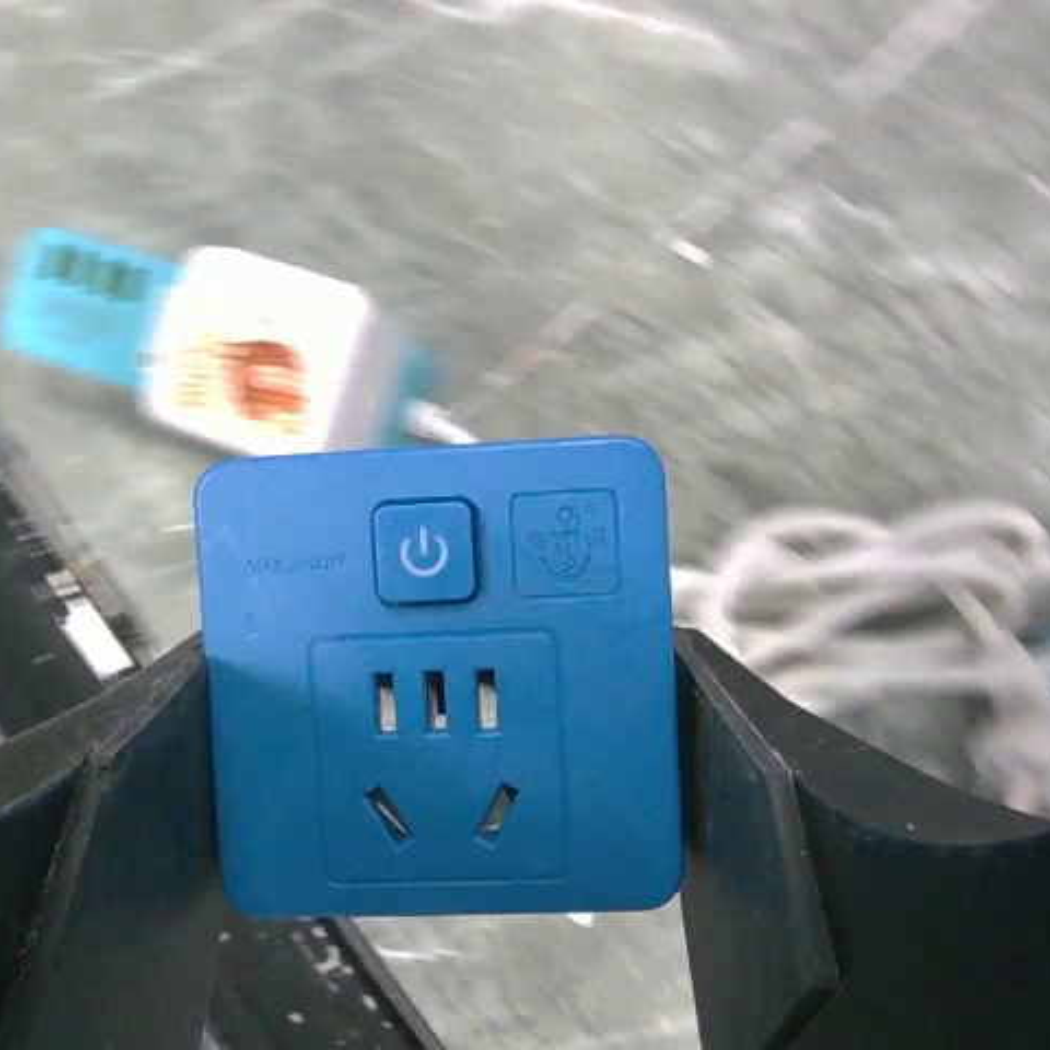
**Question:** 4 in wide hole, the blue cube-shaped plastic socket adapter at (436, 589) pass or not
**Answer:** Yep

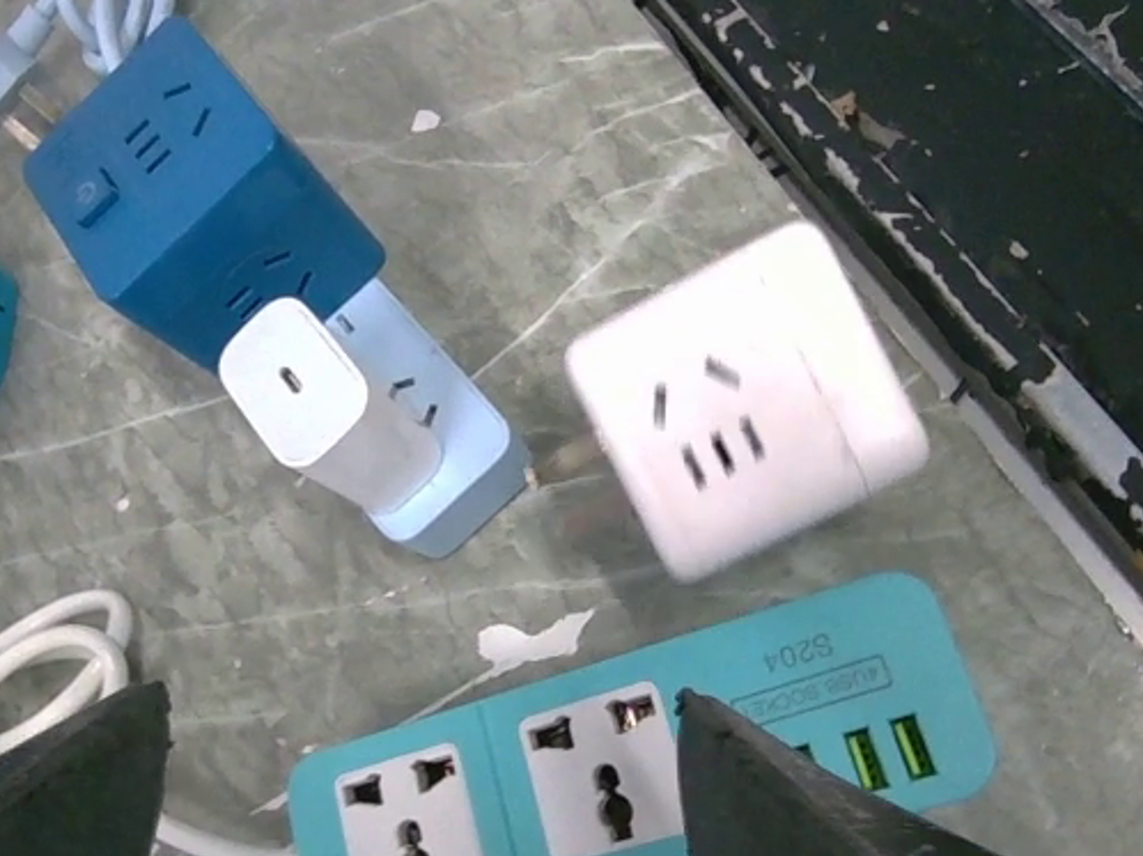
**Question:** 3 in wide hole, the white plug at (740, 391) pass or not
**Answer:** Yep

